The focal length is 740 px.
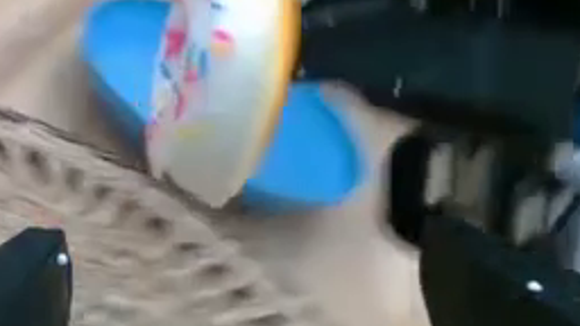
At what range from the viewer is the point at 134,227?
33.8cm

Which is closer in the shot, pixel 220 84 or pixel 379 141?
pixel 220 84

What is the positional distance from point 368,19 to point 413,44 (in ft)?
0.039

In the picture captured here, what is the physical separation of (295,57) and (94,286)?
187 mm

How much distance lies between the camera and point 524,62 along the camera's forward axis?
171 mm

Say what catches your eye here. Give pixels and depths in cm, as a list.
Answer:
- held donut (220, 80): 12.6 cm

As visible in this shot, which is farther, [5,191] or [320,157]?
[320,157]

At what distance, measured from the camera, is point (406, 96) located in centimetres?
16.4

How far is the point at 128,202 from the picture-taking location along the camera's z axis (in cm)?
34.8

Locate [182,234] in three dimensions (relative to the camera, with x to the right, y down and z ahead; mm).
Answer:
(-52, 34, 352)

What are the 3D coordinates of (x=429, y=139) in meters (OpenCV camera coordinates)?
(0.040, -0.007, 0.228)

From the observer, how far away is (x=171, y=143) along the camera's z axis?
0.132m

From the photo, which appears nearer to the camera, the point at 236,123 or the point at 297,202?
the point at 236,123

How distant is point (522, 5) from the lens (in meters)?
0.185

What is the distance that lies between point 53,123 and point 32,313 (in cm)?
31.3

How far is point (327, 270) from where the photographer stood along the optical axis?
16.73 inches

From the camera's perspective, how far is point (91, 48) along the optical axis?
0.432m

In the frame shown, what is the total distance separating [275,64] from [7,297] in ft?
0.226
